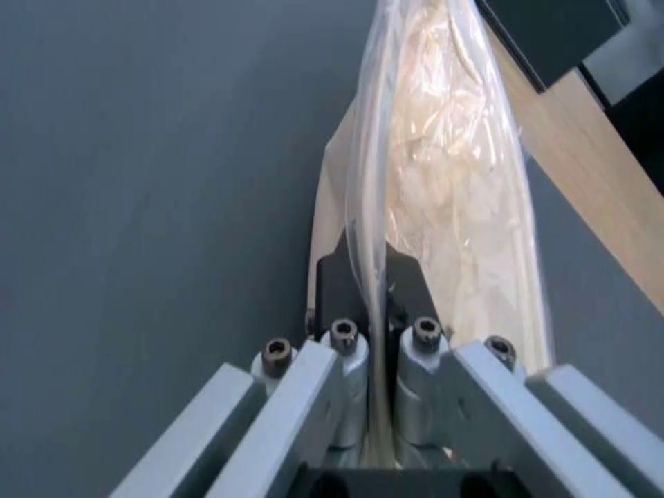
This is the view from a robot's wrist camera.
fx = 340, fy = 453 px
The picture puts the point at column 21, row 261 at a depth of 11.5 cm.
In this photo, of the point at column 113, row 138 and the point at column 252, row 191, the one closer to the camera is the point at column 113, row 138.
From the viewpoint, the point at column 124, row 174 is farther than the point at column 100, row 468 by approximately 2.7 cm.
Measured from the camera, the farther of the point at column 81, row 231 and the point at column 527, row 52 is the point at column 527, row 52.
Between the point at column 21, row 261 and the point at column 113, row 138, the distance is 4.8 cm.
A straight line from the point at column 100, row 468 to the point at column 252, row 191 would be 10.3 cm long.
